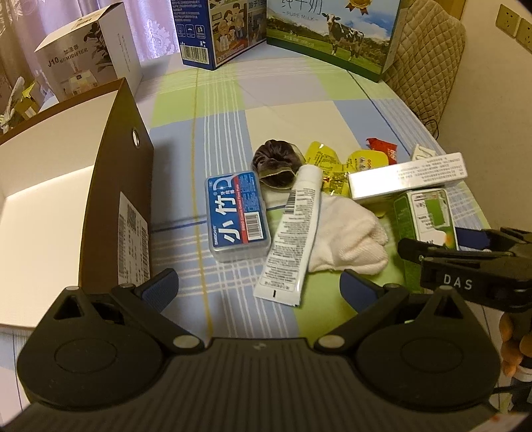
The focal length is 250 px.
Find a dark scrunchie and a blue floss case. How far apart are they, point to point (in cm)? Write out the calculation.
Dark scrunchie: at (277, 162), depth ≈ 24.4 cm
Blue floss case: at (237, 212), depth ≈ 22.7 cm
Offset in the image plane ≈ 6.2 cm
Depth offset = 24.4 − 22.7 = 1.7 cm
Distance = √(offset in the image plane² + depth offset²) = √(6.2² + 1.7²) = 6.4 cm
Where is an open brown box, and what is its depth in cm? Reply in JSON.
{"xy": [50, 199], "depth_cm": 26.9}
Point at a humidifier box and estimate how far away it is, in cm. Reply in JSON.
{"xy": [83, 56], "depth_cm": 25.0}
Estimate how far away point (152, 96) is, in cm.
38.2
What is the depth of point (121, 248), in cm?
16.6
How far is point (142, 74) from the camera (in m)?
0.426
